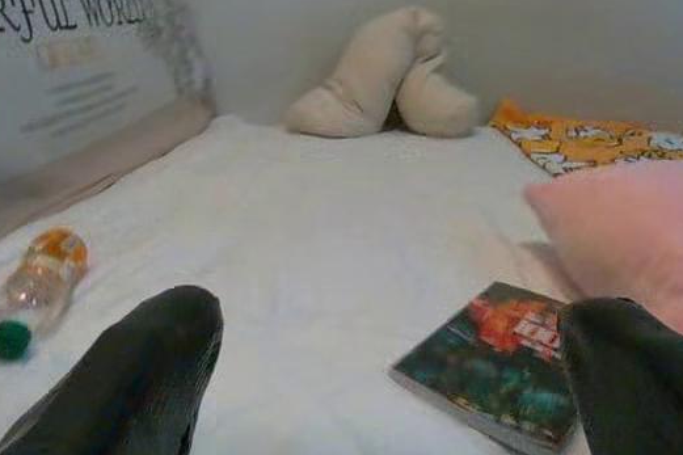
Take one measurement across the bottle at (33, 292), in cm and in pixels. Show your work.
Actual size ≈ 5.6 cm
Edge pixels: (10, 277), (62, 312)
Size in pixels = √((62 − 10)² + (312 − 277)²) = 63 px
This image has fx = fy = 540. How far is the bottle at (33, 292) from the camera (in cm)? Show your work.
Distance = focal length × actual size ÷ size in pixels = 540 × 5.6 ÷ 63 = 48.0 cm
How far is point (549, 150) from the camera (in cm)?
109.3
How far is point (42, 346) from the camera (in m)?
0.470
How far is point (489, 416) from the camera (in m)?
0.393
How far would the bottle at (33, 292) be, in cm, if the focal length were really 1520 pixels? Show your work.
Distance = focal length × actual size ÷ size in pixels = 1520 × 5.6 ÷ 63 = 135.1 cm
